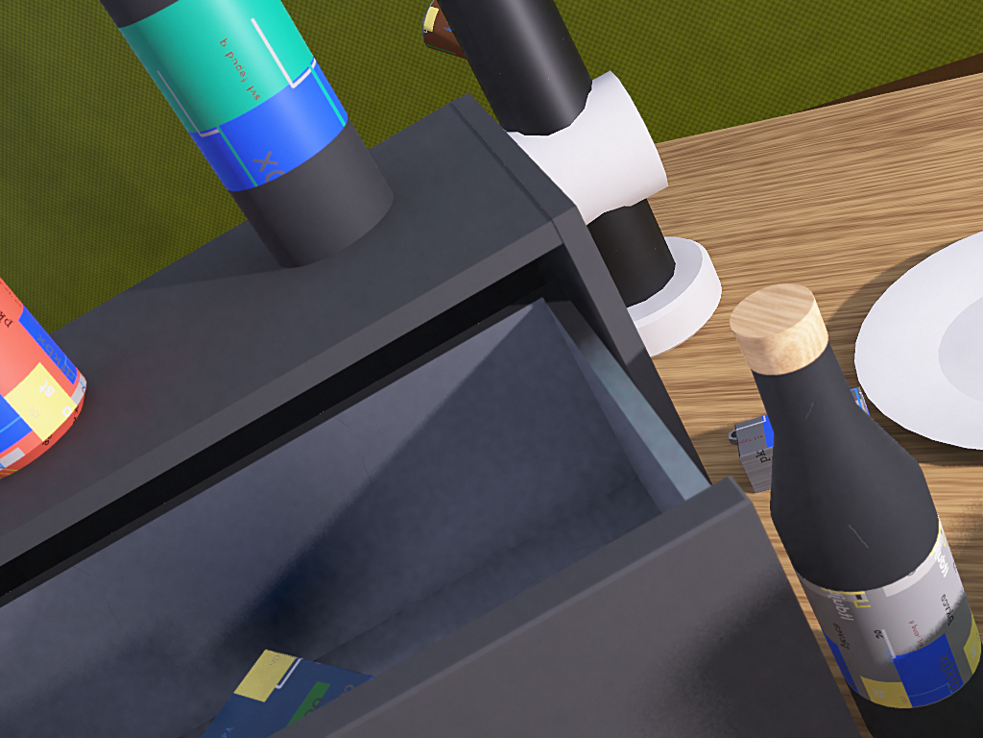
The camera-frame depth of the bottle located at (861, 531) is sixteen inches.
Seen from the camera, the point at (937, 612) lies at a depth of seventeen inches.
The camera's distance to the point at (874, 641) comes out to seventeen inches.
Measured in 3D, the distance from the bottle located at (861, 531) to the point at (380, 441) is seven inches.
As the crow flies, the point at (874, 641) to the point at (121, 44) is one hundred thirty-three inches.
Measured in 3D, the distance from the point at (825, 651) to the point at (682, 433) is seven inches.
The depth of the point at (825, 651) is twenty-one inches.
